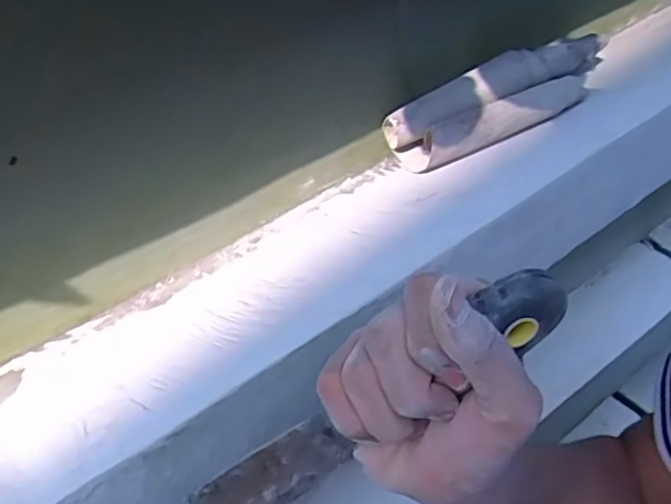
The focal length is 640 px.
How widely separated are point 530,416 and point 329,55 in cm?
19.9

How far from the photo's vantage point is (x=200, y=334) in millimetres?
316

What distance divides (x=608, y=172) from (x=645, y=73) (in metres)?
0.090

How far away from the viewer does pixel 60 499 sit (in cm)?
26.3

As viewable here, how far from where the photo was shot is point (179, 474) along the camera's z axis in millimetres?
298

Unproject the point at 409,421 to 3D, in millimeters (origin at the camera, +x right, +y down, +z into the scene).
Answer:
(29, 67, 251)

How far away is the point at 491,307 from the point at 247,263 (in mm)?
154

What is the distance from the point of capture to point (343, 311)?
0.316 metres

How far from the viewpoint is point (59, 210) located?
294 mm

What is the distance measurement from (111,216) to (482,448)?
19.8cm

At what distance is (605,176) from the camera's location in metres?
0.397

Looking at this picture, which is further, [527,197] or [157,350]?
[527,197]

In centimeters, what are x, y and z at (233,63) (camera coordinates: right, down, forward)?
(-4.7, -8.8, 30.1)

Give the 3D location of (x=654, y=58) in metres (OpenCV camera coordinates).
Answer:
(0.229, -0.138, 0.446)

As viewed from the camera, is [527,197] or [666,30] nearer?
[527,197]

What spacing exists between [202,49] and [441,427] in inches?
7.53

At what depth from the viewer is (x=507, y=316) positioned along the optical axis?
238 mm

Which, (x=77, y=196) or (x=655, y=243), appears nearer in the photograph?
(x=77, y=196)

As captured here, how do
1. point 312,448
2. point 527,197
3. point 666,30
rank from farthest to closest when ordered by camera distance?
point 666,30 > point 527,197 > point 312,448

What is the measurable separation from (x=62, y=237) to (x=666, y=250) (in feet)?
2.011

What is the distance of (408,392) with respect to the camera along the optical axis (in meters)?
0.244

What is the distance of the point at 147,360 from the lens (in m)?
0.308

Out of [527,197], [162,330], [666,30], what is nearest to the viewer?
[162,330]
